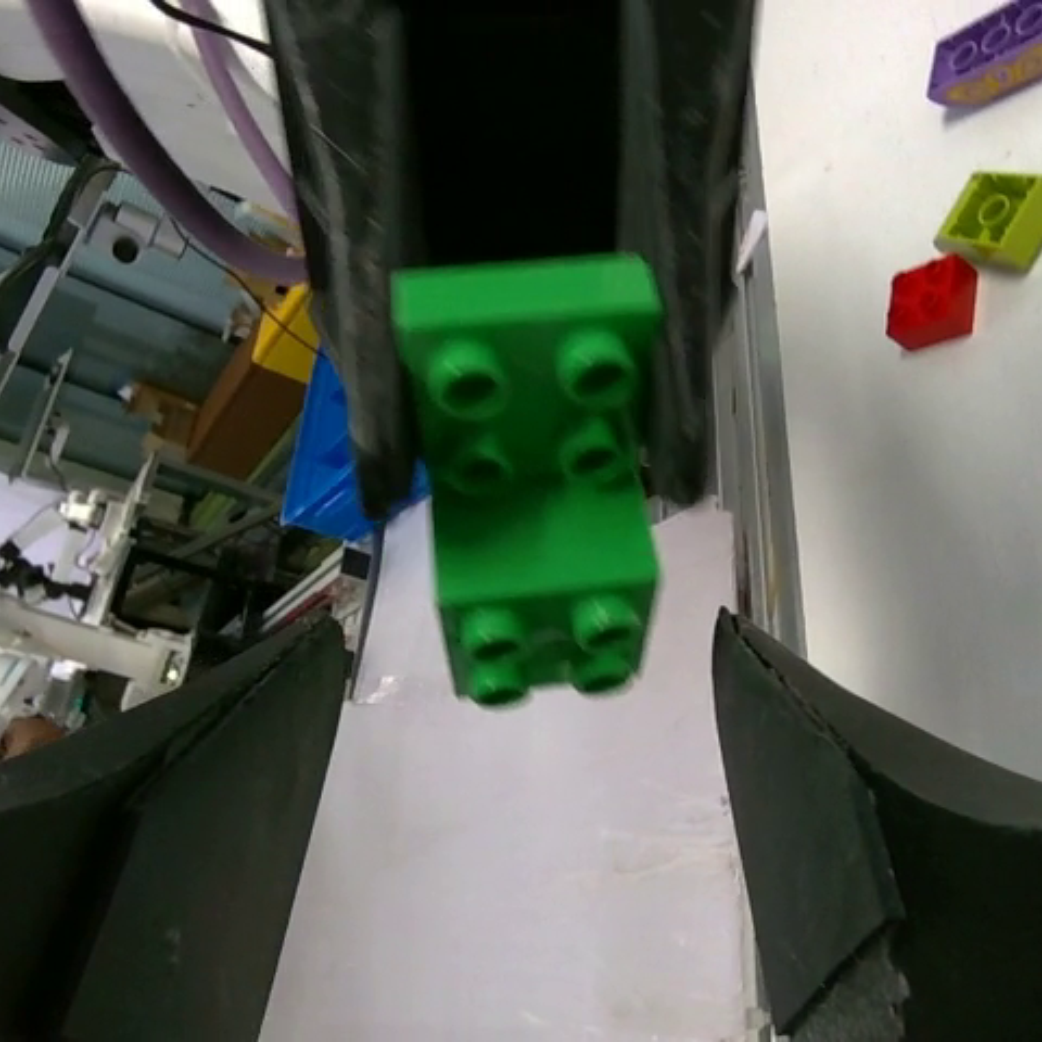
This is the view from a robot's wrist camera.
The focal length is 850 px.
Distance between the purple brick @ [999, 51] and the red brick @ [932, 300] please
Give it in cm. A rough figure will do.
Around 12 cm
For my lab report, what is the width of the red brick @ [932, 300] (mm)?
Around 36 mm
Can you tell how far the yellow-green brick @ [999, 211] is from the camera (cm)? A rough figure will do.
Around 36 cm
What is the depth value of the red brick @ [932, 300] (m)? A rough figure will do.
Around 0.37 m
